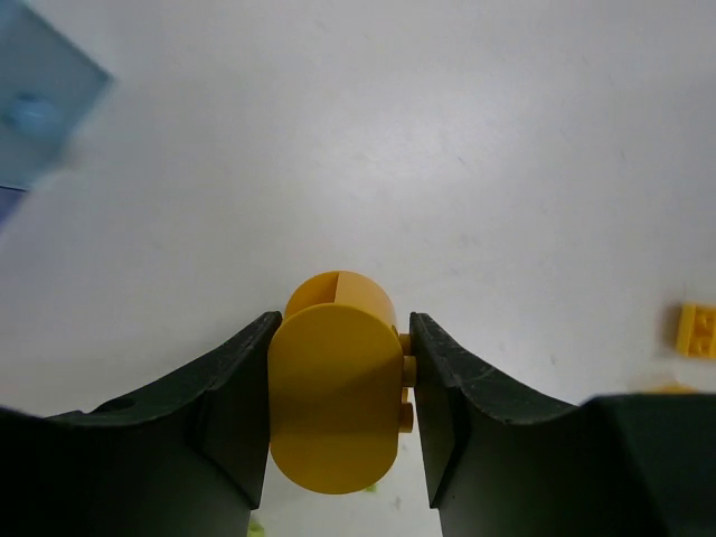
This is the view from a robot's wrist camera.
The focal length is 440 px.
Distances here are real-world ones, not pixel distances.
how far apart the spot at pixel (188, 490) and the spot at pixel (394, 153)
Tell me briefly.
Estimated: 8.1 inches.
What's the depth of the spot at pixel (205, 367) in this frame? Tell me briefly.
The spot at pixel (205, 367) sits about 3.8 inches away.
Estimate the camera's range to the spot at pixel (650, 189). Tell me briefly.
Approximately 10.3 inches.
